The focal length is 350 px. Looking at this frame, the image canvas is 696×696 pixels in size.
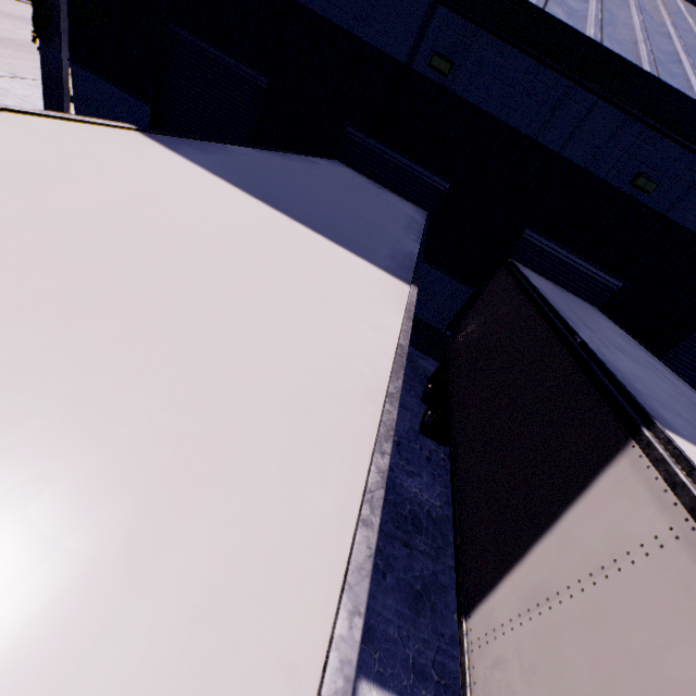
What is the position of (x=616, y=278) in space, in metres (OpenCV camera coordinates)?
(6.54, -1.68, 8.48)

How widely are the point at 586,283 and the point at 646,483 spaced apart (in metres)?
7.77

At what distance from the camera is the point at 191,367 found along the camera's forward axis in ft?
3.64

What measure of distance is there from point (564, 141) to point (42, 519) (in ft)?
32.2

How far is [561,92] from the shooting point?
7.10m

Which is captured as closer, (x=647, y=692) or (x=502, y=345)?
(x=647, y=692)

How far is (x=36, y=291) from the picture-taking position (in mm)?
1063

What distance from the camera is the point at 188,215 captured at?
2016 mm

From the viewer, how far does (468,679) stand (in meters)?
3.32

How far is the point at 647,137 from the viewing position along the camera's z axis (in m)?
7.10

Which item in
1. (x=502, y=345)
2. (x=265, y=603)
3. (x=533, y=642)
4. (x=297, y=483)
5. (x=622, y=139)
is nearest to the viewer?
(x=265, y=603)

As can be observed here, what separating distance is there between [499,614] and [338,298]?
139 inches

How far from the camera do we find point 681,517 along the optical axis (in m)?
2.40

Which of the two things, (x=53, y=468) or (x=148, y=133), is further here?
(x=148, y=133)

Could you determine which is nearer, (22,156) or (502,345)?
(22,156)

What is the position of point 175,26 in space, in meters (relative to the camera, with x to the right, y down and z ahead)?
(-4.08, -7.60, 8.23)

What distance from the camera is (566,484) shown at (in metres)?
3.46

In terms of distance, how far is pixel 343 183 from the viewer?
6.00 meters

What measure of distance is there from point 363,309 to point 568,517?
9.50ft

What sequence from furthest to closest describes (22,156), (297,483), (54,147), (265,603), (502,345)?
(502,345)
(54,147)
(22,156)
(297,483)
(265,603)

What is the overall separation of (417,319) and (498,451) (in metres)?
6.09

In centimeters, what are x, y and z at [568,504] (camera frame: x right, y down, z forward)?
(210, 149, 331)

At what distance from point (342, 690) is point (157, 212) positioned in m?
2.09
